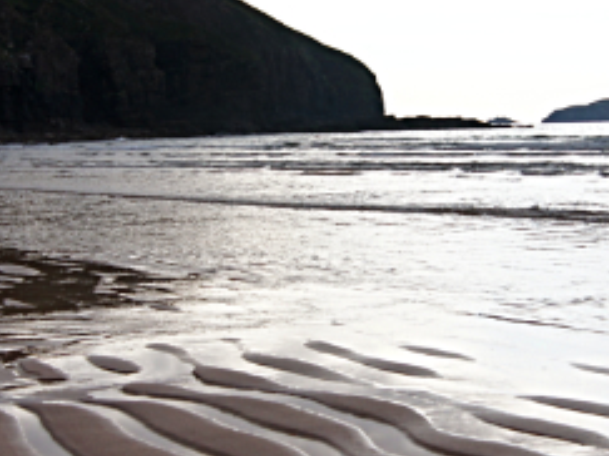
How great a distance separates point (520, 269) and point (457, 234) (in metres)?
3.51

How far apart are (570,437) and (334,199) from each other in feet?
53.0

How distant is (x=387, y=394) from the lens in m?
5.10

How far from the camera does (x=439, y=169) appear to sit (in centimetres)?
3113

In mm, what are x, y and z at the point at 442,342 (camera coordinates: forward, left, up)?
(6500, -817, -676)

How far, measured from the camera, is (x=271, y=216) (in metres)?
16.8

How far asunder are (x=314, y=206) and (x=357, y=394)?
44.8ft

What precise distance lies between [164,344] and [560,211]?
11186mm

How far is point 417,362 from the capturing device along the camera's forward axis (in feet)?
19.3

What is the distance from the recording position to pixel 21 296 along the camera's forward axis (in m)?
8.59

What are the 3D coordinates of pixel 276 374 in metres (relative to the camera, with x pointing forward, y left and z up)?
(5.58, 0.14, -0.75)

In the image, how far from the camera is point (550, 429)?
442cm

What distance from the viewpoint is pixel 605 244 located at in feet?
39.6

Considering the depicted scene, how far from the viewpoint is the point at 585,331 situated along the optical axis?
6772 millimetres

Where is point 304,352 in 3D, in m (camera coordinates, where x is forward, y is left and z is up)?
(6.18, 0.00, -0.70)

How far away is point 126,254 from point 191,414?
7.19 m

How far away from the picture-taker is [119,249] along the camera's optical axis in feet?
40.4
